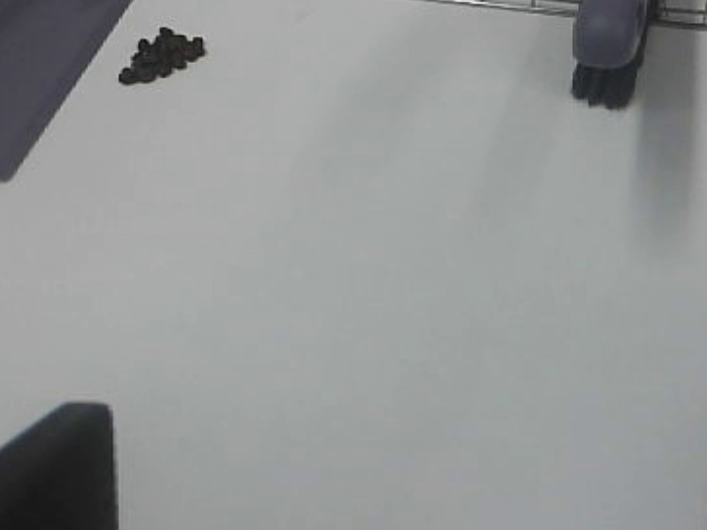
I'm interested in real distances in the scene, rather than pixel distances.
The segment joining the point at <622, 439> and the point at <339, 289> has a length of 15.2 centimetres.
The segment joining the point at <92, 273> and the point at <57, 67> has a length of 18.0 centimetres.
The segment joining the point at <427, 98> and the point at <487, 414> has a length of 22.4 centimetres.
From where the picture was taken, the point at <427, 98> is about 57.7 centimetres away.
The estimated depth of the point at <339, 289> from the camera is 48.0 centimetres.
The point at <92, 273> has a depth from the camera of 49.8 centimetres.
